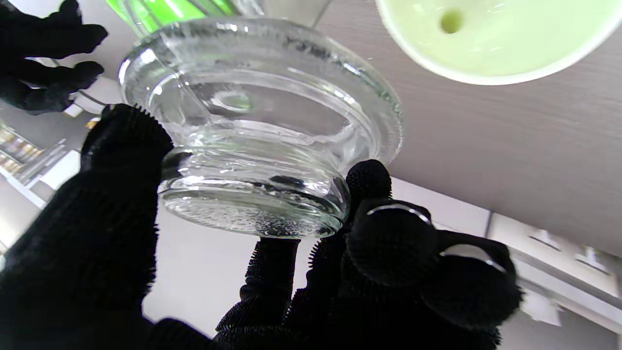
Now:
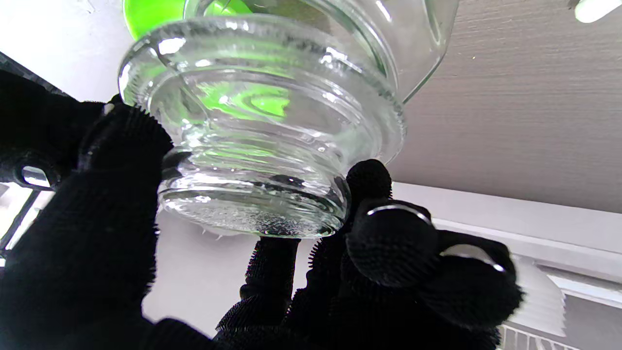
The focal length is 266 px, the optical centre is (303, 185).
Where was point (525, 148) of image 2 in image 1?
[407, 137]
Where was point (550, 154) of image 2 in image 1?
[423, 145]
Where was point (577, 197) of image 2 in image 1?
[441, 182]
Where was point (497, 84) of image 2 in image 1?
[386, 80]
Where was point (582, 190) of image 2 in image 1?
[444, 178]
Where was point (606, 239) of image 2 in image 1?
[452, 216]
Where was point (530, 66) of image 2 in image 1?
[405, 71]
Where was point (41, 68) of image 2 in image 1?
out of view
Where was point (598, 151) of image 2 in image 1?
[450, 148]
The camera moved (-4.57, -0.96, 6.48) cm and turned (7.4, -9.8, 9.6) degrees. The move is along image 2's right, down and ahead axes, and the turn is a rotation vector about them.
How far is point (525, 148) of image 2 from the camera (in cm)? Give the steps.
Match in image 1: (407, 137)
Lens distortion: small
Corrected for the turn = (407, 137) rotated by (-7.4, 9.8, -9.6) degrees = (453, 148)
Shift in x = 453 - 525 = -72 px
Pixels from centre = 453 - 303 = 150 px
Depth = (focal length · move right - pixels from centre · move ahead) / shift = (266 · (-4.57) - 150 · 6.48) / (-72) = (-1215.62 - 972) / (-72) = -2187.62 / (-72) = 30.4 cm
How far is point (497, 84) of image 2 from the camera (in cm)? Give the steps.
Match in image 1: (386, 80)
Lens distortion: small
Corrected for the turn = (386, 80) rotated by (-7.4, 9.8, -9.6) degrees = (417, 96)
Shift in x = 417 - 497 = -80 px
Pixels from centre = 417 - 303 = 114 px
Depth = (focal length · move right - pixels from centre · move ahead) / shift = (266 · (-4.57) - 114 · 6.48) / (-80) = (-1215.62 - 738.72) / (-80) = -1954.34 / (-80) = 24.4 cm
